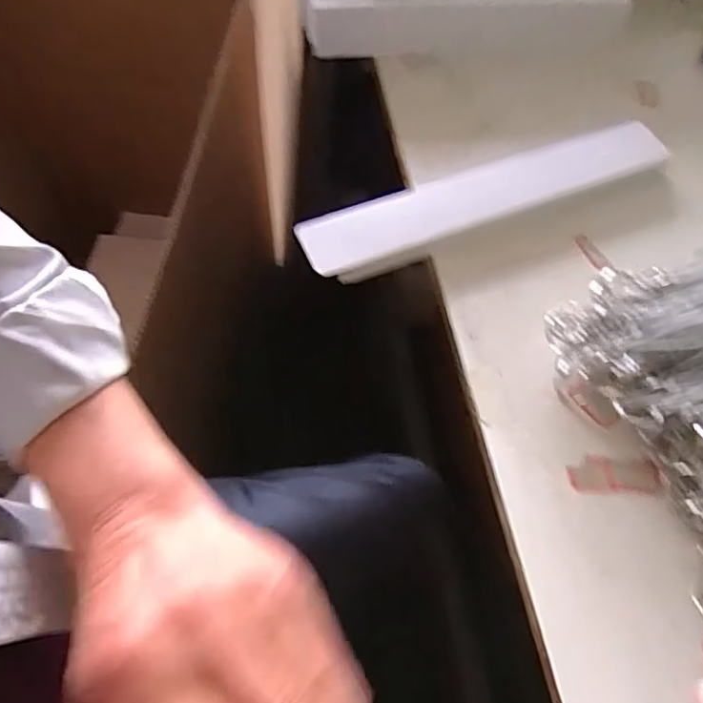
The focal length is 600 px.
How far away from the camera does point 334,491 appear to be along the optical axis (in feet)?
1.783

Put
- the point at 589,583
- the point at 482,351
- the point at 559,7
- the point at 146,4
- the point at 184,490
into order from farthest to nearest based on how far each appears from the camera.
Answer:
the point at 146,4 > the point at 559,7 > the point at 482,351 > the point at 589,583 > the point at 184,490

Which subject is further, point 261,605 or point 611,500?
point 611,500

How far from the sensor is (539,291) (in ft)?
1.484

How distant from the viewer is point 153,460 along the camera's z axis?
284 millimetres

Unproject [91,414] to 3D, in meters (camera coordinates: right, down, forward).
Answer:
(-0.122, 0.029, 0.287)

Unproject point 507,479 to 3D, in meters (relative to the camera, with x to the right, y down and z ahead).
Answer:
(0.106, 0.086, 0.403)

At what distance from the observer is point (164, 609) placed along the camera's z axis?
0.674ft

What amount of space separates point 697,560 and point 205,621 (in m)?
0.314

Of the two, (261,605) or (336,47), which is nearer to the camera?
(261,605)

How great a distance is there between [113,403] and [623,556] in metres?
0.315

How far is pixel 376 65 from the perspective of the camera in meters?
0.587

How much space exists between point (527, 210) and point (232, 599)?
15.14 inches

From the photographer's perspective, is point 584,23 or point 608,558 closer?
point 608,558

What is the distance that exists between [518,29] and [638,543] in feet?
1.547

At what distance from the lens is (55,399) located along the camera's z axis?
28.3 cm

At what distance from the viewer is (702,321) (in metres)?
0.397

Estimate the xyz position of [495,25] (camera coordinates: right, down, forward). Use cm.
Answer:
(13.9, -31.4, 56.4)

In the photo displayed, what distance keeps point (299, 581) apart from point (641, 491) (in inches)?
10.41

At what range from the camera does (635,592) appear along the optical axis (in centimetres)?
36.2

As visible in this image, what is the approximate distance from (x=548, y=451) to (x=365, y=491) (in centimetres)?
20.2

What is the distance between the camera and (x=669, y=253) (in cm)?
47.6

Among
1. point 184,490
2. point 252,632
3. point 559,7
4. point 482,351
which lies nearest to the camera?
point 252,632
